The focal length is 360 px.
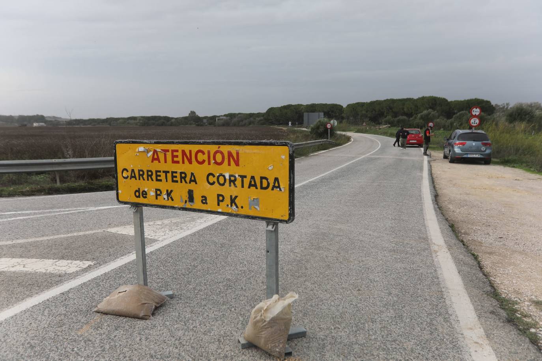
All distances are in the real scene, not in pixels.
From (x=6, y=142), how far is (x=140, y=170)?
1821 centimetres

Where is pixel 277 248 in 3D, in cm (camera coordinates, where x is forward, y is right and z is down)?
(276, 5, 51)

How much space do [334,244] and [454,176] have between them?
962 centimetres

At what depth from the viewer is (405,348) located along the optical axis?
2.62 m

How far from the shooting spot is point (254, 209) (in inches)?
110

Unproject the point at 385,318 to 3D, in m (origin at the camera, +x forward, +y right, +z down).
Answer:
(3.02, 0.95, 1.15)

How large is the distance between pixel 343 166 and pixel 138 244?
13112 millimetres

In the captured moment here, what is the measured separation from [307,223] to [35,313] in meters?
4.01

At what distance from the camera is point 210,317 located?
300 centimetres

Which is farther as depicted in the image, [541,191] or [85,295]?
[541,191]

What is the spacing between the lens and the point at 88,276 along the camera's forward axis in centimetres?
381

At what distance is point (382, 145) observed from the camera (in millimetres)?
31938

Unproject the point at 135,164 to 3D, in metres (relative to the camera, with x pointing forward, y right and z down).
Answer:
(3.35, -1.24, -0.15)

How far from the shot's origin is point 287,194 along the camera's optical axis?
2.64 meters

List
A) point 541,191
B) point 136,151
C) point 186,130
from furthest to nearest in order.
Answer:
point 186,130 → point 541,191 → point 136,151

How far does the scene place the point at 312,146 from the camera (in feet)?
89.5

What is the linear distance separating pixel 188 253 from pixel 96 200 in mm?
4793

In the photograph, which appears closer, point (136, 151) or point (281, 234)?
point (136, 151)

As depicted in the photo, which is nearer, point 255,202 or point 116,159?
point 255,202

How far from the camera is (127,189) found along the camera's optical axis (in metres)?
3.41

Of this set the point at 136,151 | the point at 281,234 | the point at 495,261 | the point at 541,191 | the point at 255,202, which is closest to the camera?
the point at 255,202

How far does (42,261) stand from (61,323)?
173 cm

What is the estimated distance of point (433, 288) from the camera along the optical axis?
11.8 feet
